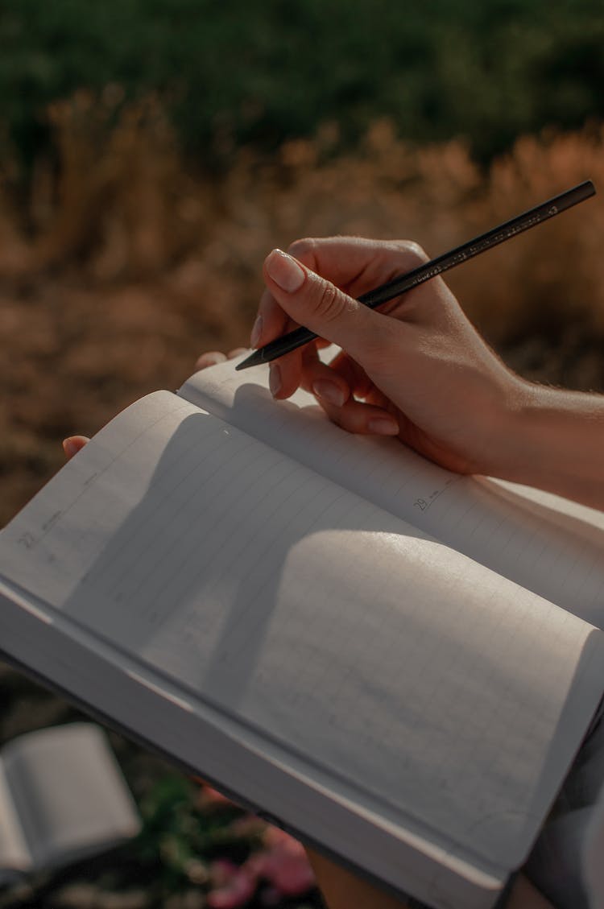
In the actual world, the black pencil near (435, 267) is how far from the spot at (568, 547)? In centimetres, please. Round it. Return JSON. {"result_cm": 13}
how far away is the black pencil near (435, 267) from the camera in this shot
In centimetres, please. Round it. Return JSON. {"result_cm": 57}
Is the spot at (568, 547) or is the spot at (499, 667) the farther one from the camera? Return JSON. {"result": "spot at (568, 547)"}
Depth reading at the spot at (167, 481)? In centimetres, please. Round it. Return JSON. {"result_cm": 49}
